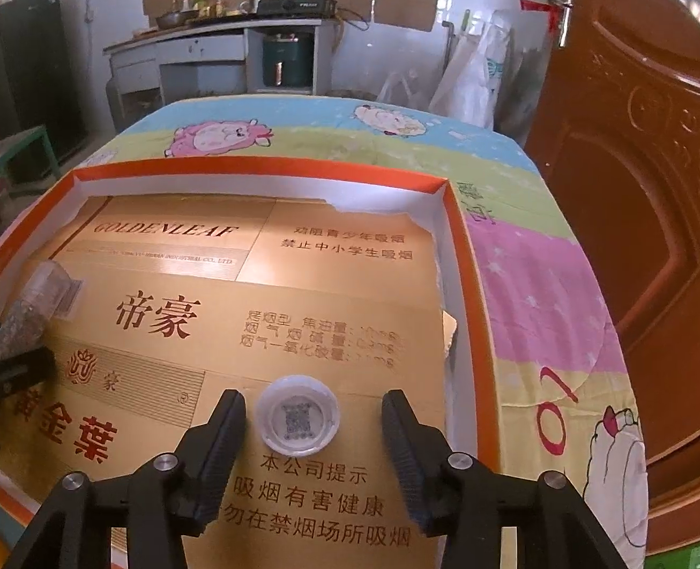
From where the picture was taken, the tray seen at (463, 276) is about 6.1 inches away.
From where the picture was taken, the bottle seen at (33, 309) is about 4.6 inches away.
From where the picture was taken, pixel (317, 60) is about 48.3 inches away.
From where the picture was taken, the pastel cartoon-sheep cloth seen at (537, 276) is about 8.0 inches away.
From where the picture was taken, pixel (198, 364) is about 5.0 inches away.
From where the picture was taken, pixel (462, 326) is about 5.7 inches away.
